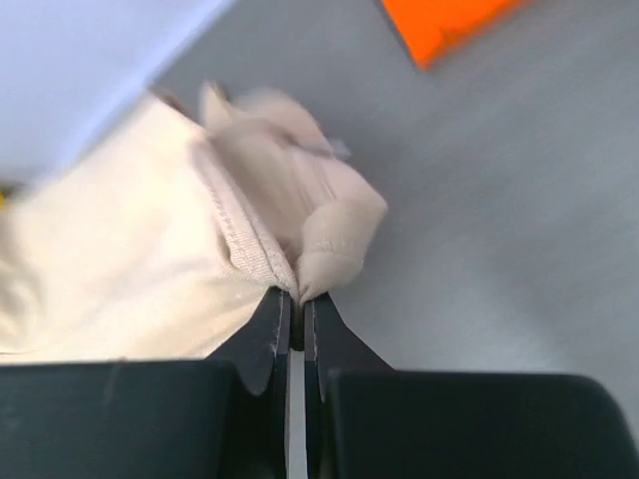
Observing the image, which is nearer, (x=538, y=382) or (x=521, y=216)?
(x=538, y=382)

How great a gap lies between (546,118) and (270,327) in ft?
1.074

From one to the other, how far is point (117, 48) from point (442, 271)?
0.419m

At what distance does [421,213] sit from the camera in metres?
0.392

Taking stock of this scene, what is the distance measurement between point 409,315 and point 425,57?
0.680 feet

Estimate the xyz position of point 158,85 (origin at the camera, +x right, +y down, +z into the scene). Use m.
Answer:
(-0.196, -0.187, 0.561)

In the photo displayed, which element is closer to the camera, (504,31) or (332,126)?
(504,31)

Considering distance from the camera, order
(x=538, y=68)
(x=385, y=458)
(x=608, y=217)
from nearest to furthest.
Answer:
1. (x=385, y=458)
2. (x=608, y=217)
3. (x=538, y=68)

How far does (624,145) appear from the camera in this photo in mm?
327

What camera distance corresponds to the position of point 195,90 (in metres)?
0.530

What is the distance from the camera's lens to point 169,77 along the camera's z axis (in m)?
0.553

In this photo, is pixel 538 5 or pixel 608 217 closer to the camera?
pixel 608 217

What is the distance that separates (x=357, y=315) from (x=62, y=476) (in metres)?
0.386

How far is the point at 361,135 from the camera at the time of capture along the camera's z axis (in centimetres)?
42.4

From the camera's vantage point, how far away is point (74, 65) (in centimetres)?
50.2

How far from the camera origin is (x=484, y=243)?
365 mm

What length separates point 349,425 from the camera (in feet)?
0.120

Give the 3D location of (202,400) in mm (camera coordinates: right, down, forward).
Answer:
(-8, 12, 33)

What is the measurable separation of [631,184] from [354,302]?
0.737ft

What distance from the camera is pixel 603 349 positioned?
0.322m

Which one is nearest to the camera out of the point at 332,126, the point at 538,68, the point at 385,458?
the point at 385,458

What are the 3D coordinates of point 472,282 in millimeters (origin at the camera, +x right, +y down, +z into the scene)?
(119, 34, 367)

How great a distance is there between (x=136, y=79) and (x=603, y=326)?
53.8cm
